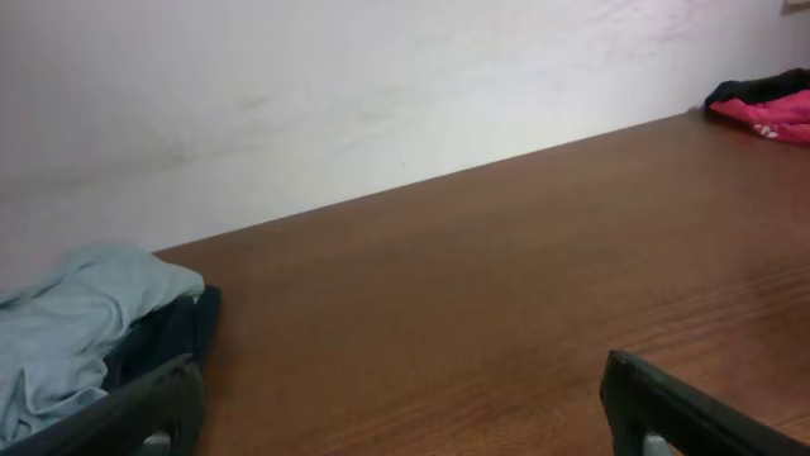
camera to the pale cloth at x=63, y=329 distance pls
0.302 m

Work out how far left or right the pale cloth at x=63, y=329 is from the claw.
left by 0.254 m

